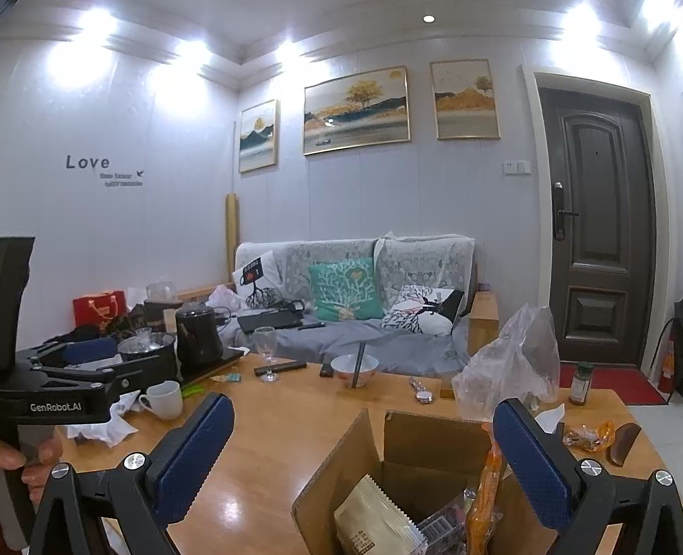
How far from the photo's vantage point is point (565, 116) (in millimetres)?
1537

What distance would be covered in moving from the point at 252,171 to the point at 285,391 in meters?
2.164

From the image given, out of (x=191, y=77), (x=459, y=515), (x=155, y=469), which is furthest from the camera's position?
(x=191, y=77)

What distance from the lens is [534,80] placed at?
1.417m

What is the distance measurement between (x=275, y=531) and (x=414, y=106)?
2.198 m

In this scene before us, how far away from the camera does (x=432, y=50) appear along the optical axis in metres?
1.693

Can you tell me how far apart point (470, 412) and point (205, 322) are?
27.05 inches

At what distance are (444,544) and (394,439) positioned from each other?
12.4 cm

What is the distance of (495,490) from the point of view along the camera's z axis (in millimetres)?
168

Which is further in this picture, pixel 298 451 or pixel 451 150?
pixel 451 150

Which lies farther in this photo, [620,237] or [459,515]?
[620,237]

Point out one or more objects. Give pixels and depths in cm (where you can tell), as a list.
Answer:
- barcode (444, 527): 19.3 cm
- beige packet (376, 535): 15.4 cm
- crumpled clear plastic bag (507, 364)
- open cardboard box (426, 474): 27.1 cm
- long orange packet (481, 509): 15.5 cm

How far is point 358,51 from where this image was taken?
1.929 metres

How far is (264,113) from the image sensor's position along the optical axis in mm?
2321

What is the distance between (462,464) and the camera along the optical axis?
0.253m

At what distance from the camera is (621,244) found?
4.834ft

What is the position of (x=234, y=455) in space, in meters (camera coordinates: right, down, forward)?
(-0.193, 0.304, 0.454)

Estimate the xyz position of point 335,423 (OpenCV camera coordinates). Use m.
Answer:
(-0.014, 0.288, 0.568)
